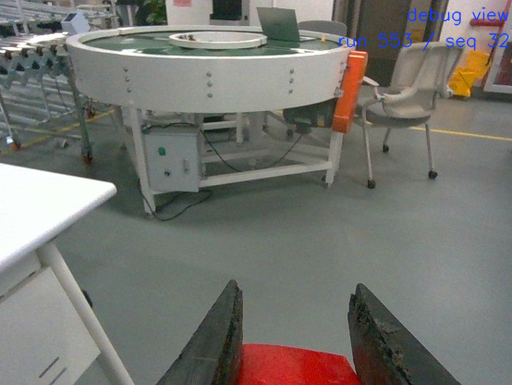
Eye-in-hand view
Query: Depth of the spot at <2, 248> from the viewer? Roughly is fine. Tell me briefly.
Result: Somewhere near 54 centimeters.
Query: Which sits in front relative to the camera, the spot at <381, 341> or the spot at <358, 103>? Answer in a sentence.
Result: It looks like the spot at <381, 341> is nearer.
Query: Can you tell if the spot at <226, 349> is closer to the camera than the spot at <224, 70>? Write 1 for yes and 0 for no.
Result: 1
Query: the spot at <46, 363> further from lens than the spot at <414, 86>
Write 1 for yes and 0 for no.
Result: 0
